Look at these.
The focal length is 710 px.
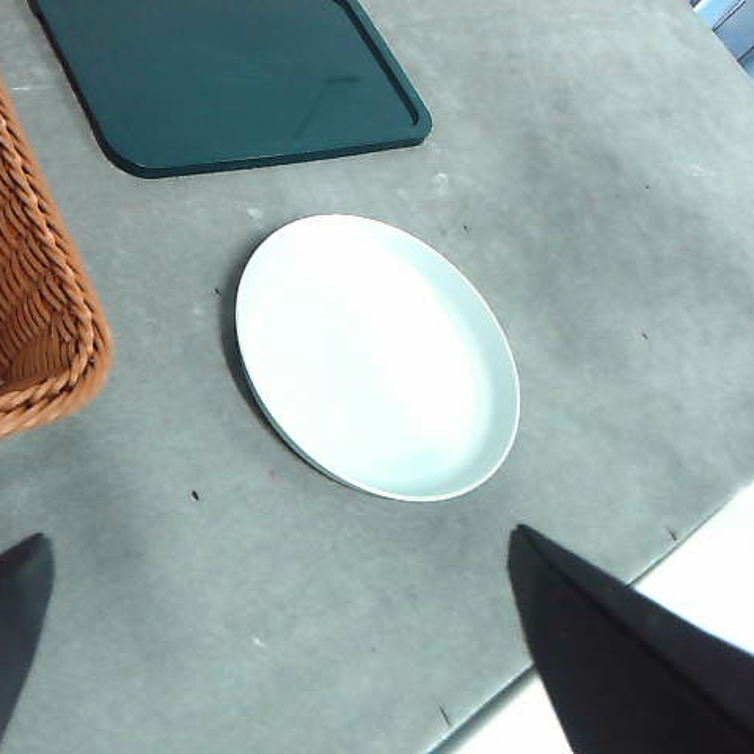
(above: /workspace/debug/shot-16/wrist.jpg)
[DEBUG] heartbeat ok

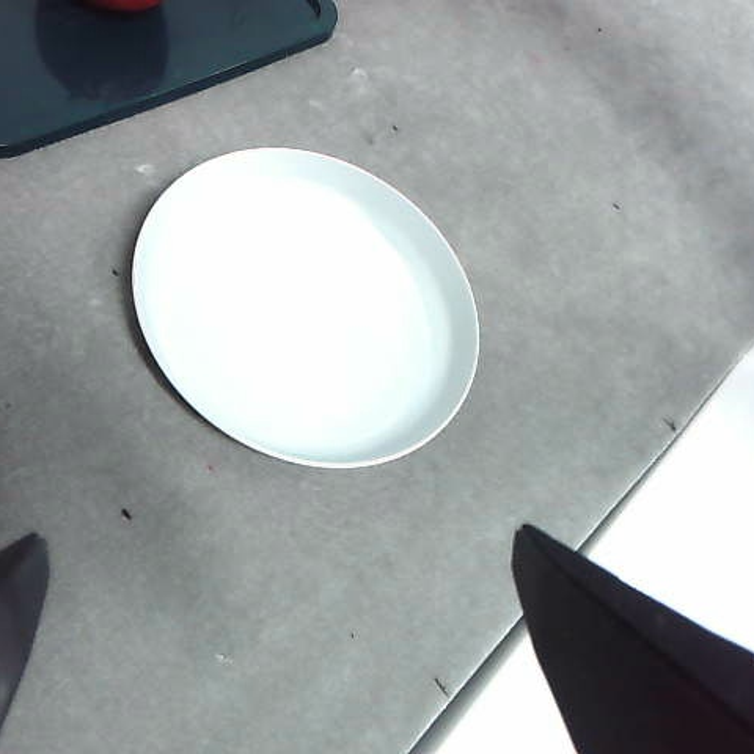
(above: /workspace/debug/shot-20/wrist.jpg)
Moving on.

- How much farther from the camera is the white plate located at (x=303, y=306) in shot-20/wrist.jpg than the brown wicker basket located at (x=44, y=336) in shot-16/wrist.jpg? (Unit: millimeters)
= 78
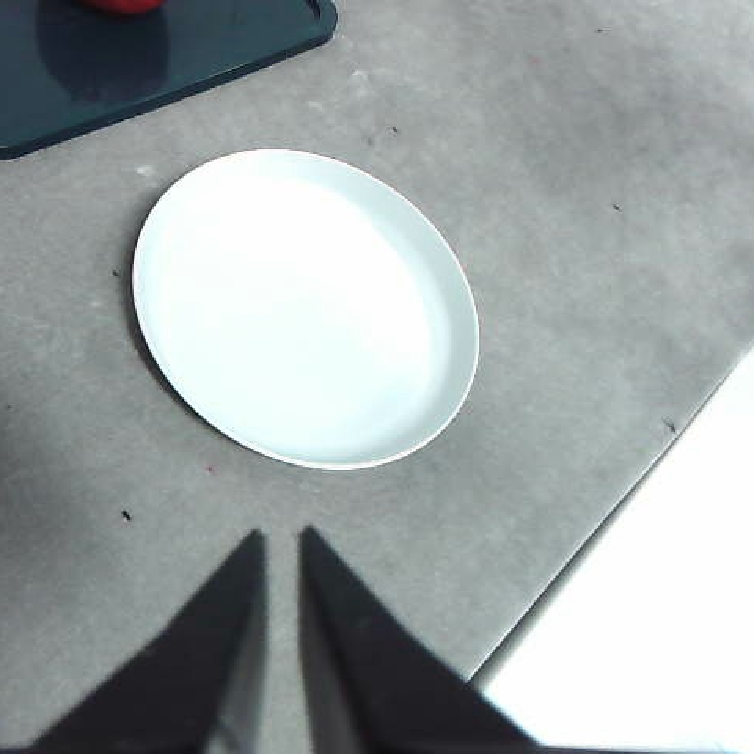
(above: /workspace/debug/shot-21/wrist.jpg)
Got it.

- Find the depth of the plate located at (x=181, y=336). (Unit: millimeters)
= 349
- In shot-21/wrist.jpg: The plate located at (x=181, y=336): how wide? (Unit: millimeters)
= 187
